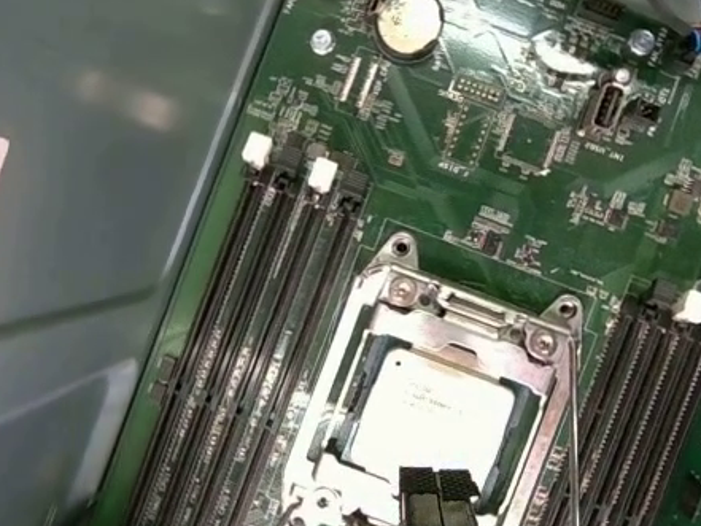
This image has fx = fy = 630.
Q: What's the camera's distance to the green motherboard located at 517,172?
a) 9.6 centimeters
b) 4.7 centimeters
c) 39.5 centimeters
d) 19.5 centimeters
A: d
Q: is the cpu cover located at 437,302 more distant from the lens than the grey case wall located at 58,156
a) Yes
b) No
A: a
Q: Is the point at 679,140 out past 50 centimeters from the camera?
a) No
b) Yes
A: a
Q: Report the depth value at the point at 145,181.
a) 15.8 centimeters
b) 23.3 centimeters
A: a
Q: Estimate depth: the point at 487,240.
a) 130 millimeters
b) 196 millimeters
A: b
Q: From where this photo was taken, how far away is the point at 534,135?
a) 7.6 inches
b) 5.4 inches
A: a
